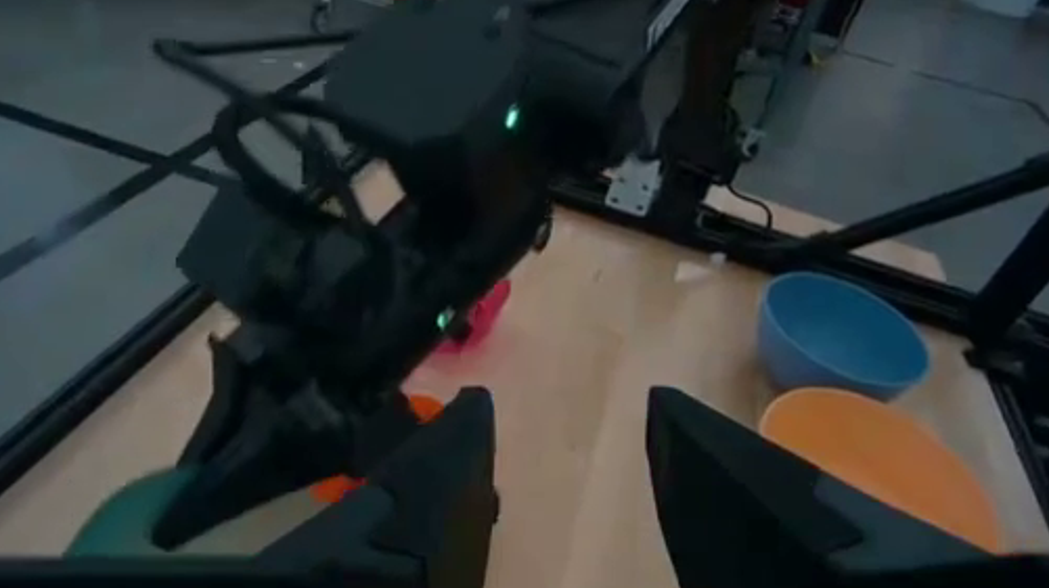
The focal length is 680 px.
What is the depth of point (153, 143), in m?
2.065
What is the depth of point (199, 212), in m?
1.852
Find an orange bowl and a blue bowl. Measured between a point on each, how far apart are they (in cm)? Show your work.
Orange bowl: pixel (842, 430), depth: about 55.2 cm
Blue bowl: pixel (838, 342), depth: about 65.5 cm
Difference in the image plane: about 8.0 cm
Depth difference = 65.5 - 55.2 = 10.3 cm
Distance = sqrt(difference in the image plane^2 + depth difference^2) = sqrt(8.0^2 + 10.3^2) = 13.0 cm
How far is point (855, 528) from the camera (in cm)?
6.2
